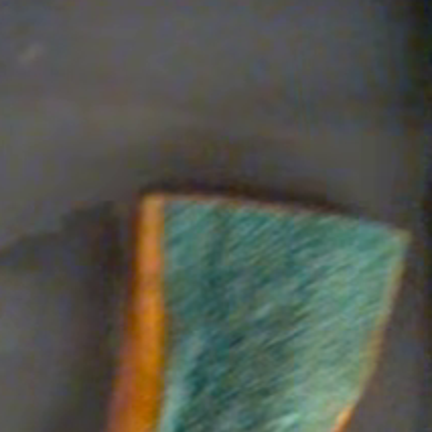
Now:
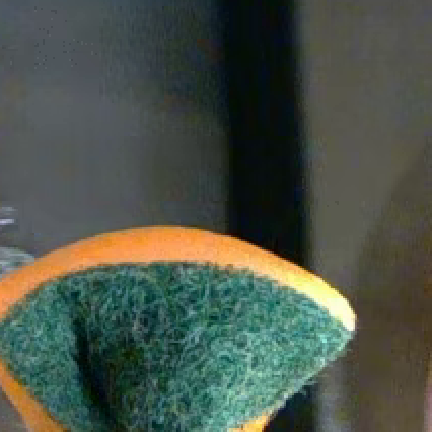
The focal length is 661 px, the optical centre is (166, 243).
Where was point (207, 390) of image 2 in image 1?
moved
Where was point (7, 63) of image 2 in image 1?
[240, 100]
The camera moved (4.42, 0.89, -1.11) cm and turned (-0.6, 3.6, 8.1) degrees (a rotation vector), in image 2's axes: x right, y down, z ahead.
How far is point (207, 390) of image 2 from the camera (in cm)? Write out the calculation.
Match in image 1: it moved, so can't triangulate
Depth ≈ 8.6 cm
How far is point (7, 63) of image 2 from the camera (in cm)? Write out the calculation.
Match in image 1: (240, 100)
Lens distortion: small
Corrected for the turn = (240, 100) rotated by (0.6, -3.6, -8.1) degrees = (177, 87)
Shift in x = 177 − 7 = 170 px
Pixels from centre = 177 − 166 = 11 px
Depth = (focal length × move right − pixels from centre × move ahead) / shift = (661 × 4.42 − 11 × (-1.11)) / 170 = (2921.62 − (-12.21)) / 170 = 2933.83 / 170 = 17.3 cm
